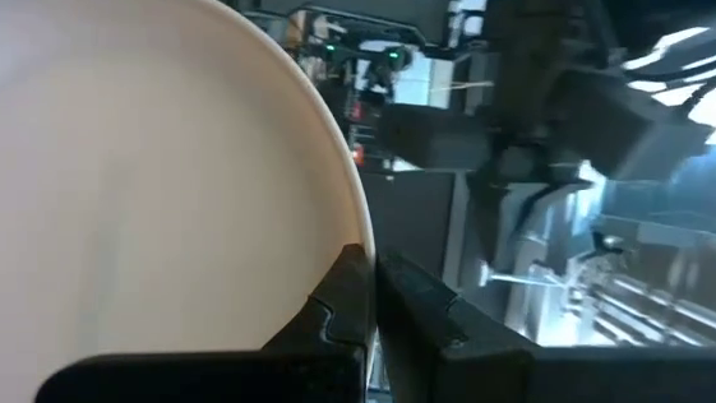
- What's the depth of point (312, 268) in this frame? (in cm)
= 12
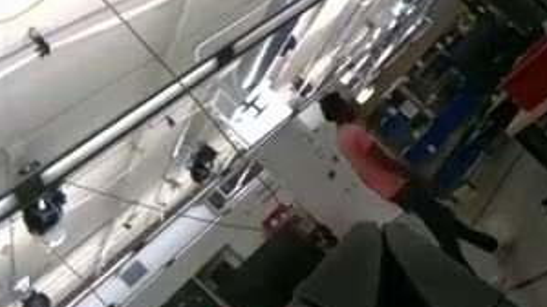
- What's the depth of point (108, 30) in this frame? (in cm)
= 368
